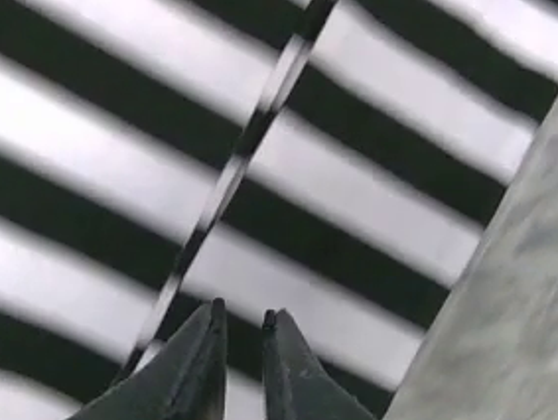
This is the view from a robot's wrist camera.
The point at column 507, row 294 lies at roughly 0.273 m from the camera.
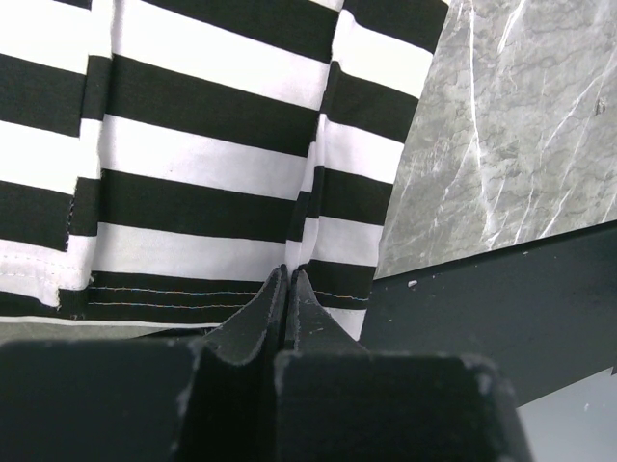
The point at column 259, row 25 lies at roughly 0.137 m from the camera.
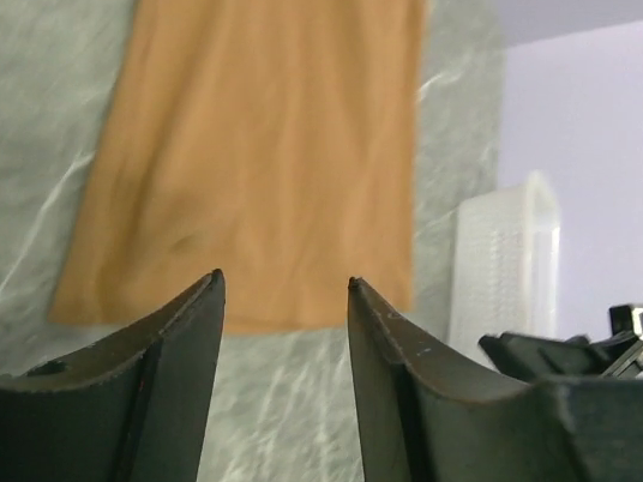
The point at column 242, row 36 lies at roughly 0.297 m from the camera.
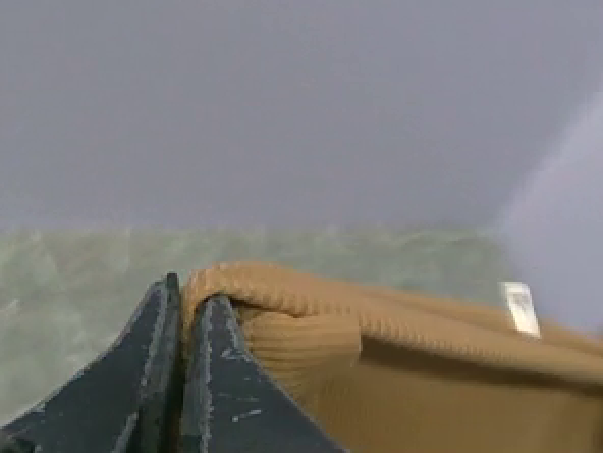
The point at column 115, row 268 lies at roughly 0.728 m from the camera.
